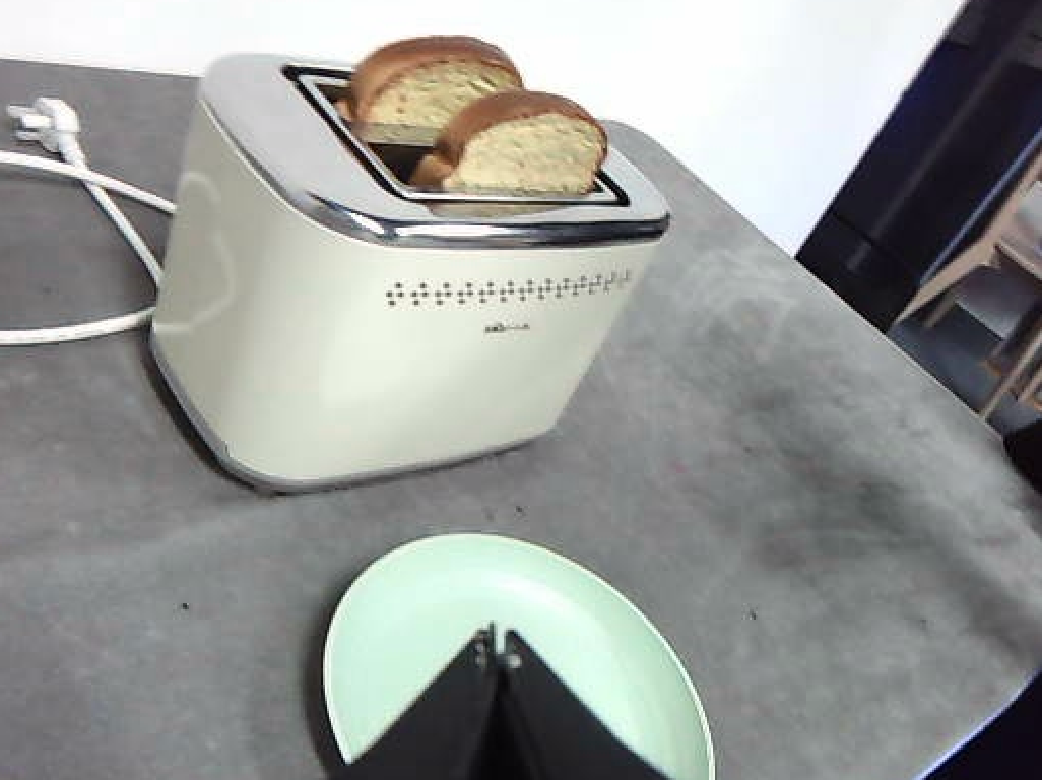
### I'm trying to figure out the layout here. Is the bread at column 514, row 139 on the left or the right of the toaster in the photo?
Right

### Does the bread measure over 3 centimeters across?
Yes

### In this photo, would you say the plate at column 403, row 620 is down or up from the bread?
Down

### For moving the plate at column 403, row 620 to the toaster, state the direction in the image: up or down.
Up

